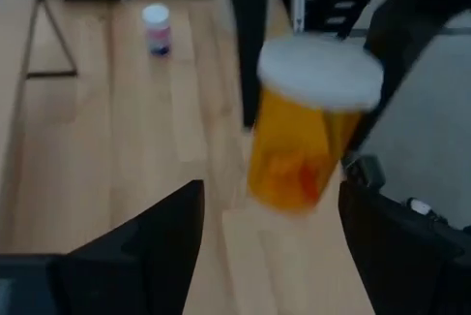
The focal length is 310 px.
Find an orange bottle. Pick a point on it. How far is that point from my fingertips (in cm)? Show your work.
Where the fingertips would meet: pixel (277, 198), depth ≈ 11.0 cm
Orange bottle: pixel (300, 126), depth ≈ 11.1 cm
Ahead = object depth − fingertip depth = 11.1 − 11.0 = 0.1 cm
Right of the fingertips ≈ 0.8 cm
Down from the fingertips ≈ -2.5 cm
Straight-line distance = √(ahead² + right² + down²) = √(0.1² + 0.8² + (-2.5)²) = 2.6 cm
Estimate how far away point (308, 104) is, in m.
0.104
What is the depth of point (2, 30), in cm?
32.5
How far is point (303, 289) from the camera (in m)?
0.396
